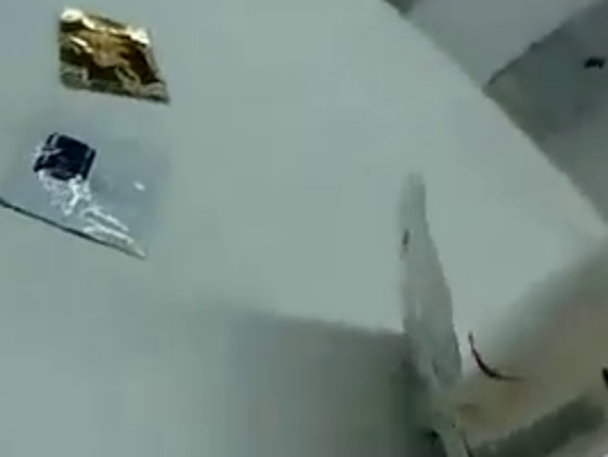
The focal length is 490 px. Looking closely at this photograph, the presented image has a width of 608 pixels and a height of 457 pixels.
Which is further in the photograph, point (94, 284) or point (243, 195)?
point (243, 195)

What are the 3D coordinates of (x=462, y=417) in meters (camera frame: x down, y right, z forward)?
(0.093, 0.075, 0.215)

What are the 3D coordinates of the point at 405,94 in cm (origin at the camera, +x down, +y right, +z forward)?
(-16.3, 11.5, 56.3)

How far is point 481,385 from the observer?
0.682 feet

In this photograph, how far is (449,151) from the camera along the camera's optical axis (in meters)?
0.531

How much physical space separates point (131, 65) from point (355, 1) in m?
0.610

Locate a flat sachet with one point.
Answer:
(430,355)

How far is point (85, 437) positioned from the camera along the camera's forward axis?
11.8cm

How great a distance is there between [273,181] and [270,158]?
20mm

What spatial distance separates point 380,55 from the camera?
608 millimetres

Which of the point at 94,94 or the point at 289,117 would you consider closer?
the point at 94,94

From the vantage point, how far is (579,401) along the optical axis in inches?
6.52

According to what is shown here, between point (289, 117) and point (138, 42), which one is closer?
point (138, 42)

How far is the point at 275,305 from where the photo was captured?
20.0cm

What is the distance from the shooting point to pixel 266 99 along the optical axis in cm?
31.7

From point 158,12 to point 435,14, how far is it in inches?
100.53

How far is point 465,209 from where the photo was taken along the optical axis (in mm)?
440

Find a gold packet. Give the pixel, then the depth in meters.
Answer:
[113, 53], 0.239 meters

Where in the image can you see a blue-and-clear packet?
[90,186]
